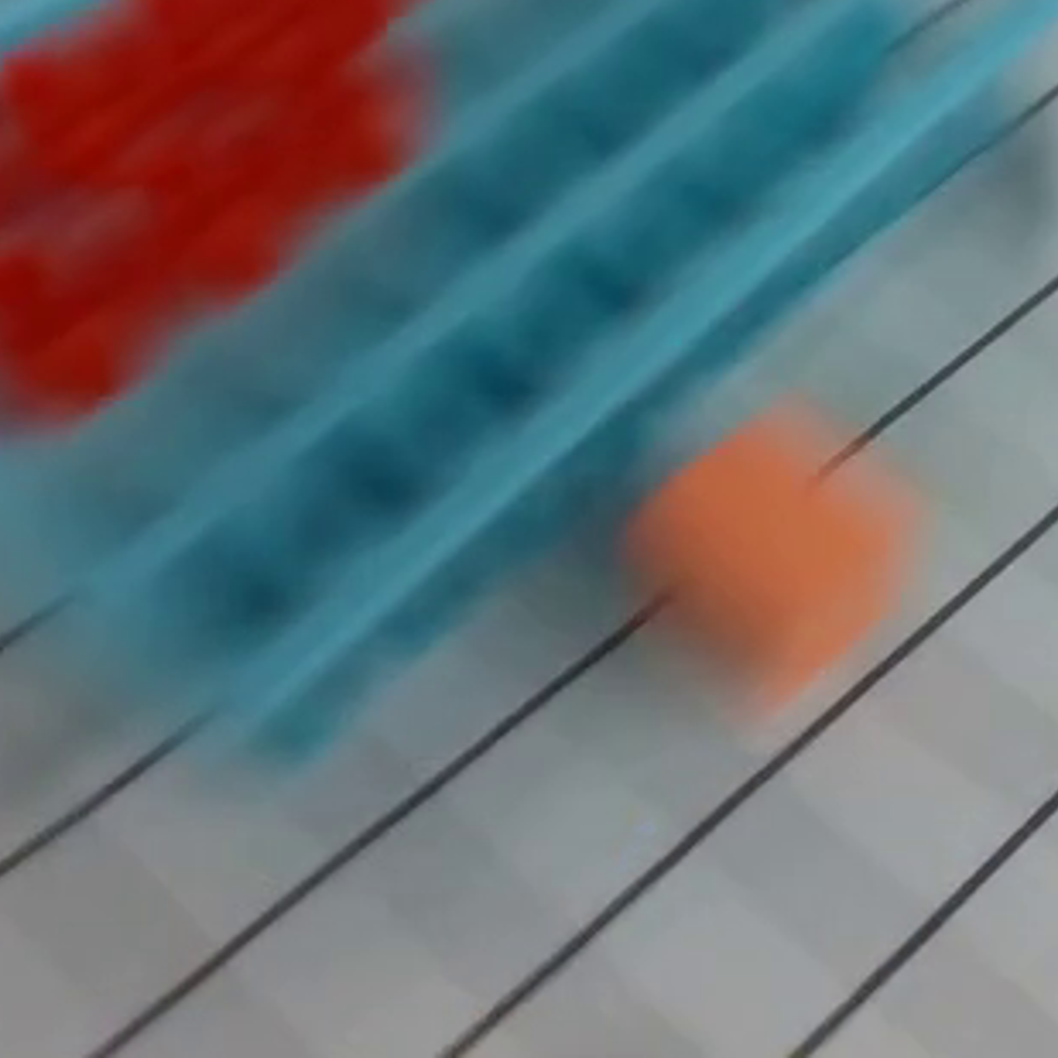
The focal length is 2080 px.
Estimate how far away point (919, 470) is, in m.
0.432
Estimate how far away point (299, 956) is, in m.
0.359
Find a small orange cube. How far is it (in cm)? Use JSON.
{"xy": [772, 546], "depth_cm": 37.7}
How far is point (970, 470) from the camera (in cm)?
43.2
